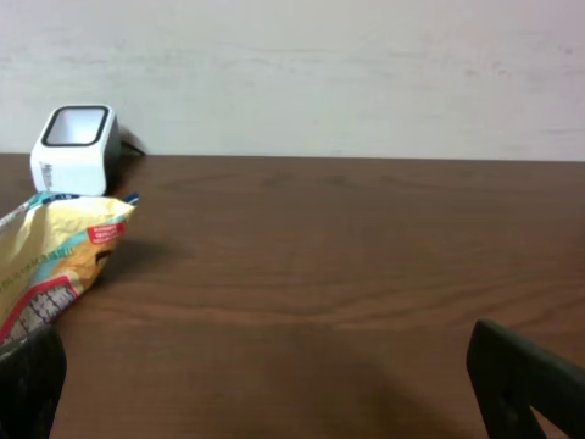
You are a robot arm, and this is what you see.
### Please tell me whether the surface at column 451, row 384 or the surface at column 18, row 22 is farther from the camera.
The surface at column 18, row 22.

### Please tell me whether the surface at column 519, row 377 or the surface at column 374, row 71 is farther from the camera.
The surface at column 374, row 71.

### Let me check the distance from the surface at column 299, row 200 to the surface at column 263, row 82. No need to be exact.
18 cm.

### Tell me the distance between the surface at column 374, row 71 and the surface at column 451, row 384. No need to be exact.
41 cm.

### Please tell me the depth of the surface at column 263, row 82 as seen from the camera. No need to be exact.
54 cm.

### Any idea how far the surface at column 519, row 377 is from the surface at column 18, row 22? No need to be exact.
64 cm.

